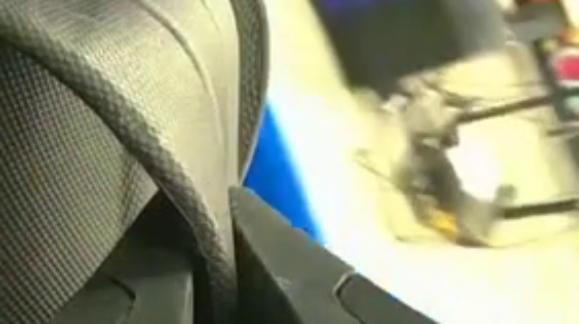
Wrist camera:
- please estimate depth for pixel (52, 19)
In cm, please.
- 7.5 centimetres
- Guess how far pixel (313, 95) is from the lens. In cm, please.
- 262.7 centimetres
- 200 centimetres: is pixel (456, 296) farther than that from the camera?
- yes
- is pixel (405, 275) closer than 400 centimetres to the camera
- yes
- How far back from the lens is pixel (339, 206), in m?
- 2.606 metres
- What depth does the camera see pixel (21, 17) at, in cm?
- 7.3 centimetres
